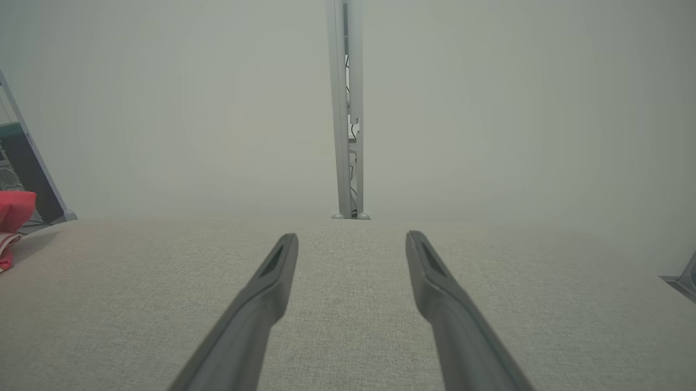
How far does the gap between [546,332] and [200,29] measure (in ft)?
2.754

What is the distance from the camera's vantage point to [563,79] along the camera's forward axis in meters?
0.565

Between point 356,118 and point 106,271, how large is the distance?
0.564 m

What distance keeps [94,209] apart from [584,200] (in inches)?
57.79

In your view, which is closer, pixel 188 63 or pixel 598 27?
pixel 598 27

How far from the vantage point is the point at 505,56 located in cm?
56.4

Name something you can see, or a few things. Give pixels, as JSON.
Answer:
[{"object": "garment", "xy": [13, 212]}]

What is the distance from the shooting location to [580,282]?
0.300 metres

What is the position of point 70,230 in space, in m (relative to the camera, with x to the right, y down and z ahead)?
(-0.506, 0.026, 0.471)

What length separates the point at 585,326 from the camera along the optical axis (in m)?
0.244

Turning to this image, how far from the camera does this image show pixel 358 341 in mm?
233

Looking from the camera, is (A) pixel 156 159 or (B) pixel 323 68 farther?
(A) pixel 156 159

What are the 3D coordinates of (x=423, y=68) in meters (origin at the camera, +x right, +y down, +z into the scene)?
(0.170, -0.334, 0.596)

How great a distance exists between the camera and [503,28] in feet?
1.784

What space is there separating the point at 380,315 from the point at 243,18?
690 millimetres

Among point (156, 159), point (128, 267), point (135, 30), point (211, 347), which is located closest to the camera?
point (211, 347)

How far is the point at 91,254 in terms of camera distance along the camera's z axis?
1.238 ft

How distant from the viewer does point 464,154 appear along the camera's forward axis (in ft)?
2.177
